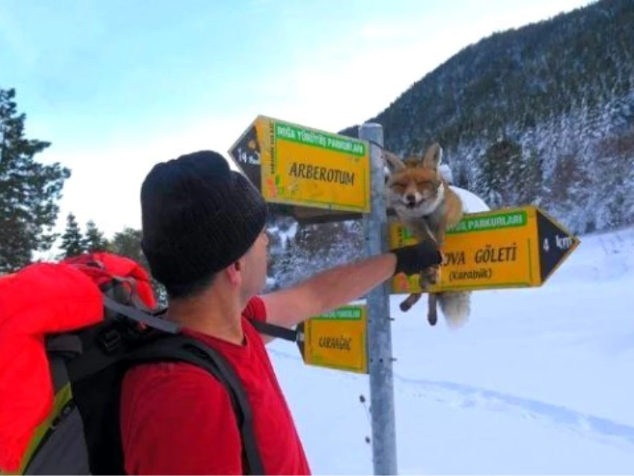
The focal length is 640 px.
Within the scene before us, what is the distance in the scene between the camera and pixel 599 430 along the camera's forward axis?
5.15 meters

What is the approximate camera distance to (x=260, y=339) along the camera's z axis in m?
1.67

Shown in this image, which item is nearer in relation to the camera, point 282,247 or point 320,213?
point 320,213

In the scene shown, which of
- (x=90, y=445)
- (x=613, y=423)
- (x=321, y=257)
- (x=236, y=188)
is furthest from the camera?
(x=321, y=257)

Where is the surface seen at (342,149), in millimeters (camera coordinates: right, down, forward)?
(102, -352, 2547)

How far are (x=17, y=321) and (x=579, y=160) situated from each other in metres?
32.8

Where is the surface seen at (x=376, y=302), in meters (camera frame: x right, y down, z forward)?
(0.24, 0.26, 2.56)

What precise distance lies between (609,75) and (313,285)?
63.1 meters

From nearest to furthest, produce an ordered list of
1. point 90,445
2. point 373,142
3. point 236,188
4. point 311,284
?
point 90,445 < point 236,188 < point 311,284 < point 373,142

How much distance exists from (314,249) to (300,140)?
2680cm

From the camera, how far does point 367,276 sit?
7.50ft

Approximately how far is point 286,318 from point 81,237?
2925 centimetres

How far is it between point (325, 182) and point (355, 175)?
0.59 feet

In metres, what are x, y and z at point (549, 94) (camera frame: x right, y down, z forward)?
(22.56, -13.93, 61.84)

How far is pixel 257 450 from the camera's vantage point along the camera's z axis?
3.64 feet

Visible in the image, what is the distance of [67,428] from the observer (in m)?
1.04

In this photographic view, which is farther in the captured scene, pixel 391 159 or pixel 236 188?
pixel 391 159

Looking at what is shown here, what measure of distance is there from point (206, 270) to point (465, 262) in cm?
149

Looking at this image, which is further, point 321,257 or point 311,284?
point 321,257

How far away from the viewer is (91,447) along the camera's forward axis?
1.05 meters

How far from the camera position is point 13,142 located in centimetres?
1559

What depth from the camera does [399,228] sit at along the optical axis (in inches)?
105

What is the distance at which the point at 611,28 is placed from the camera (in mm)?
74826
